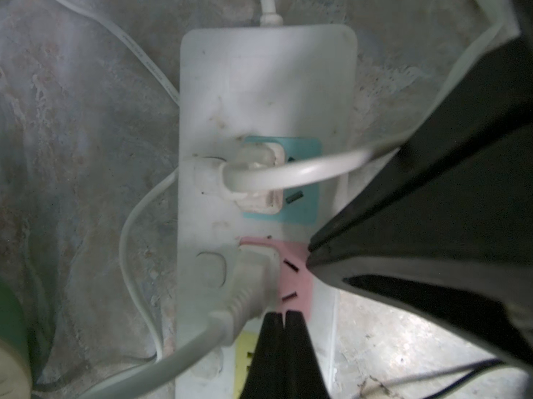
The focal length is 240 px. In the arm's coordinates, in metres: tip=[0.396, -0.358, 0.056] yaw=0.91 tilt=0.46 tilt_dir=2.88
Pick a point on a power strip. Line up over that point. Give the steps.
Power strip: at (267, 78)
Spot straight below the gripper: (289, 306)
Error right in the picture ≈ -0.010 m
Error up in the picture ≈ 0.094 m
Picture right, in the arm's axes = (cos(yaw), sin(yaw)) = (cos(0.91), sin(0.91)) = (0.614, 0.790)
Picture up, in the arm's axes = (-sin(yaw), cos(yaw)) = (-0.790, 0.614)
Move = error right × picture right + error up × picture up = -0.010 × (0.614, 0.790) + 0.094 × (-0.790, 0.614) = (-0.080, 0.050) m
New position = tip + move = (0.396, -0.358) + (-0.080, 0.050) = (0.316, -0.308) m
Distance to move = √((-0.080)² + 0.050²) = 0.094 m
Lined up before the move (within 0.02 m)? 0.094 ≥ 0.02, so no
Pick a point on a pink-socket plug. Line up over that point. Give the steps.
Pink-socket plug: at (254, 277)
Spot straight below the gripper: (289, 306)
Error right in the picture ≈ -0.011 m
Error up in the picture ≈ 0.016 m
Picture right, in the arm's axes = (cos(yaw), sin(yaw)) = (cos(0.91), sin(0.91)) = (0.614, 0.790)
Picture up, in the arm's axes = (-sin(yaw), cos(yaw)) = (-0.790, 0.614)
Move = error right × picture right + error up × picture up = -0.011 × (0.614, 0.790) + 0.016 × (-0.790, 0.614) = (-0.019, 0.001) m
New position = tip + move = (0.396, -0.358) + (-0.019, 0.001) = (0.377, -0.357) m
Distance to move = √((-0.019)² + 0.001²) = 0.019 m
Lined up before the move (within 0.02 m)? 0.019 < 0.02, so yes
